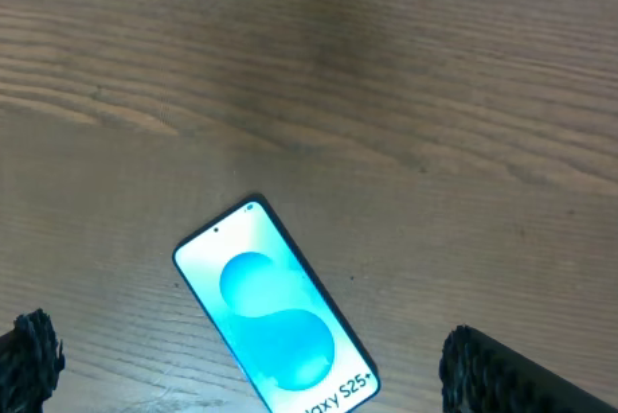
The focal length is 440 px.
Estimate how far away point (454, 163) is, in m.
0.314
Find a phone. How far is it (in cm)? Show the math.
Position in the image: (297, 351)
Endpoints: (230, 349), (322, 289)
Size in the image = sqrt((322 - 230)**2 + (349 - 289)**2) = 110 px
Actual size ~ 7.5 cm
Depth = focal length * actual size / size in the image = 440 * 7.5 / 110 = 30.0 cm
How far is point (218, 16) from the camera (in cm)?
32.9
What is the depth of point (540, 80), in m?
0.319
